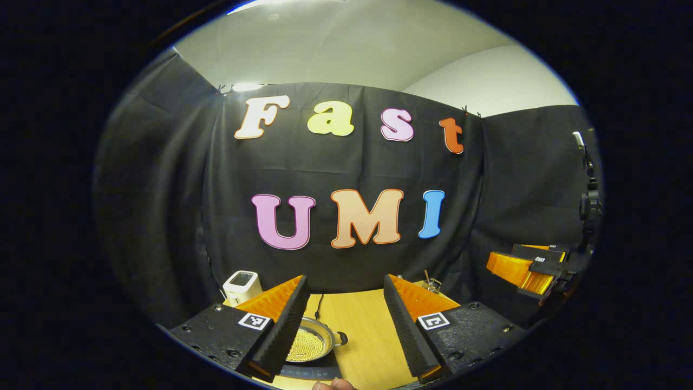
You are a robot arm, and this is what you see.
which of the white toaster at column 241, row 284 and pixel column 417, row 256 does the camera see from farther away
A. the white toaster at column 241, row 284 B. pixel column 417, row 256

B.

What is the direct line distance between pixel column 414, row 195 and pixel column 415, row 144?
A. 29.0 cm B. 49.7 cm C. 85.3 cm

A.

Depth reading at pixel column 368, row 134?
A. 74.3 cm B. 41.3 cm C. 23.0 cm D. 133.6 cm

A.

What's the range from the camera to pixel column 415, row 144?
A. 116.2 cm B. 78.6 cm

B.

